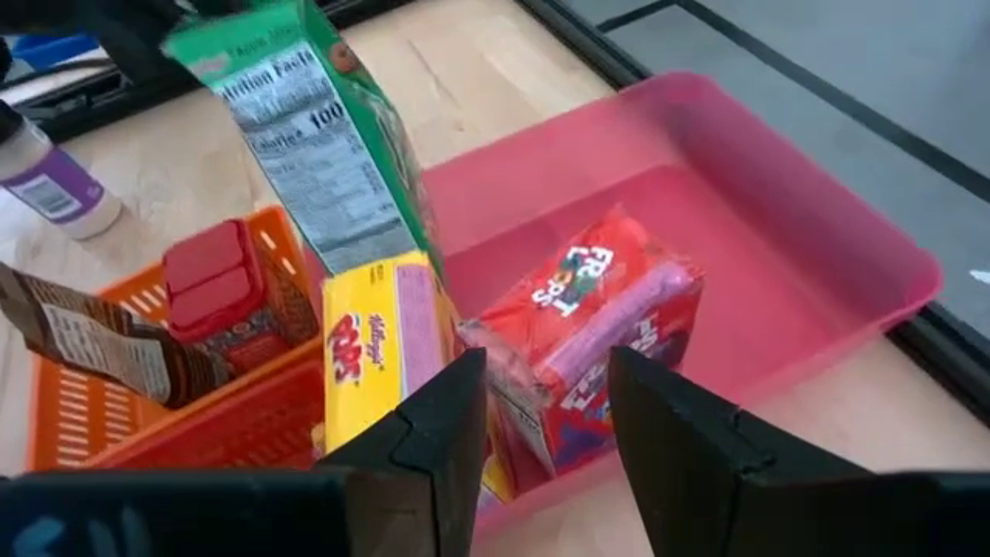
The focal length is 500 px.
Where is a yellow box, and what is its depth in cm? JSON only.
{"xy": [390, 316], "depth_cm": 15.9}
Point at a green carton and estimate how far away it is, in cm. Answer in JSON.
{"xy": [266, 54], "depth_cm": 14.9}
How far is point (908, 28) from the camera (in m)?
1.566
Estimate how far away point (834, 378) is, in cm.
24.7
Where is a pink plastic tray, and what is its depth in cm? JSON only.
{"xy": [820, 276], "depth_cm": 26.8}
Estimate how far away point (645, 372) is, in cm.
9.1
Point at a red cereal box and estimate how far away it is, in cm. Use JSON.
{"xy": [610, 294], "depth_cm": 15.5}
